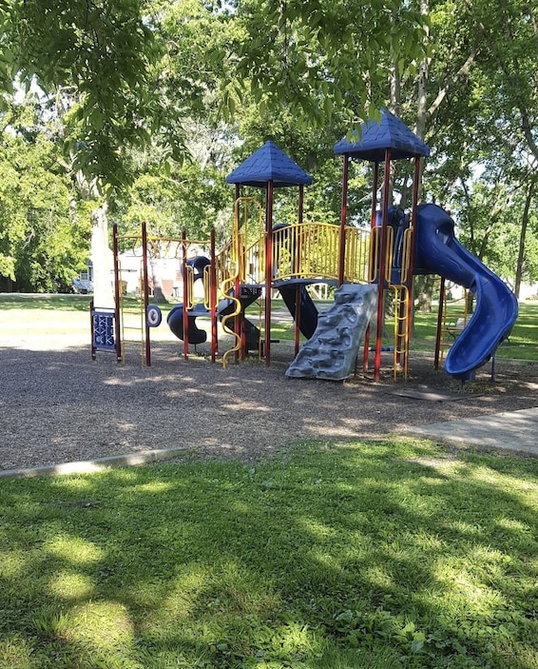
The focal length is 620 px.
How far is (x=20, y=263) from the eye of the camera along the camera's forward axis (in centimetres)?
5115

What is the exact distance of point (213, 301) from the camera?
45.1 ft

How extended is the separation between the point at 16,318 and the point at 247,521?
23737mm

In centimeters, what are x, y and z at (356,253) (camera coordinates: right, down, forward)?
(169, -155, 1185)

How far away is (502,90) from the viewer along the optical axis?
19.5 metres

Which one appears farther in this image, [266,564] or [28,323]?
[28,323]

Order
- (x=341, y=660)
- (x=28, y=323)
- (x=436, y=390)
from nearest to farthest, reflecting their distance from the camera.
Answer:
(x=341, y=660) < (x=436, y=390) < (x=28, y=323)

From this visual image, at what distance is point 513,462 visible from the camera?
18.1 ft

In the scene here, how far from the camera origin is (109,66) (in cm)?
385

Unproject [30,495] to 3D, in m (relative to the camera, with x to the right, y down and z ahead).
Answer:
(-1.69, 1.14, 4.40)

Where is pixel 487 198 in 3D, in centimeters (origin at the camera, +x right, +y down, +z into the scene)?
(1128, -702, 3181)

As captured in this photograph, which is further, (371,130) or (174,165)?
(174,165)

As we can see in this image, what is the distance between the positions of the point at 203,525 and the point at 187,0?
22.7 meters

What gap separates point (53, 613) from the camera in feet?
9.17

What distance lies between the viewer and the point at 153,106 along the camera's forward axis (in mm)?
4351

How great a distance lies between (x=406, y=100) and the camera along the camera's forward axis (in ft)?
79.2

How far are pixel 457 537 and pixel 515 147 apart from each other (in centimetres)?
2737

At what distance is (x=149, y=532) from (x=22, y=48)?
10.1 feet

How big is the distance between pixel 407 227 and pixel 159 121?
810 cm

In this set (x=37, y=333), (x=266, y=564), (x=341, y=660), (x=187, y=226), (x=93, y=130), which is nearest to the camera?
(x=341, y=660)

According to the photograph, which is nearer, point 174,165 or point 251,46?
point 251,46

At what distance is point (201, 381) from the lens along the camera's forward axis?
10813 mm

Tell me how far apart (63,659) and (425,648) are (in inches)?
58.9
